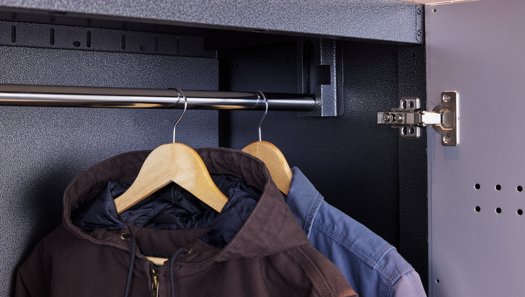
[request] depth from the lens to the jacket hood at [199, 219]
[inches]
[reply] 39.1 inches
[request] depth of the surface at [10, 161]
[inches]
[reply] 41.5 inches
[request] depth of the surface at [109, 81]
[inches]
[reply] 45.4 inches
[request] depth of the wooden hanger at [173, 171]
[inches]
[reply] 36.5 inches
